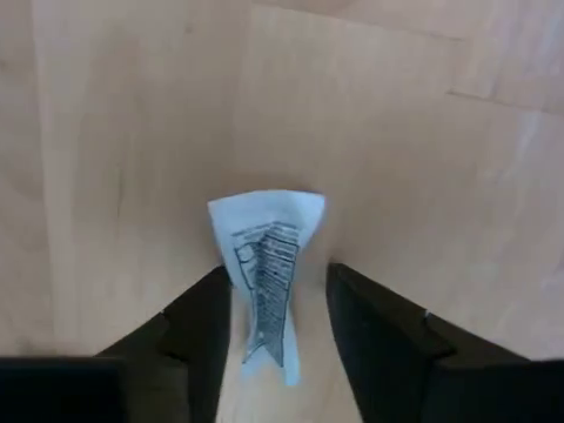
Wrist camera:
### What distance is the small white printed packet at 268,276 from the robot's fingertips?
0.7 centimetres

